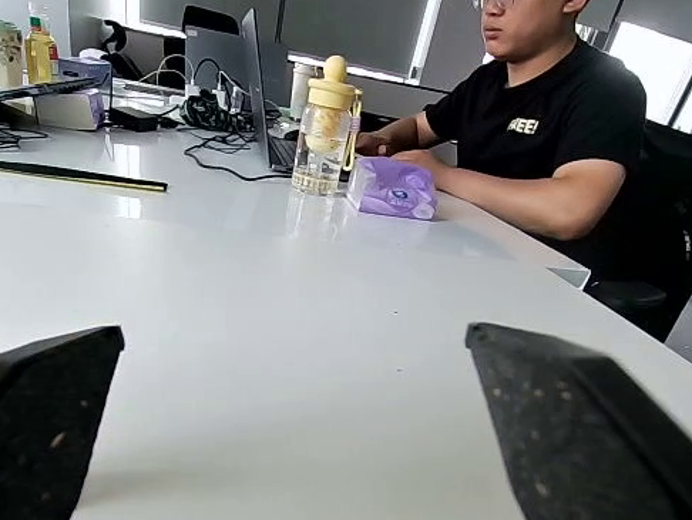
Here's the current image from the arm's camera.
Depth reading at the surface at [173, 386]? -> 228 mm
Does the camera see the surface at [575, 430] from a shorter distance than the surface at [526, 183]? Answer yes or no. -> yes
What's the distance from my viewpoint to the surface at [49, 230]? -> 370 mm
the surface at [581, 144] further than 300 mm from cam
Answer yes or no. -> yes
How far does the camera sit from the surface at [54, 250]? -> 339 mm
Can you estimate how far the surface at [24, 164] is from the surface at [581, 144]? -> 862 mm
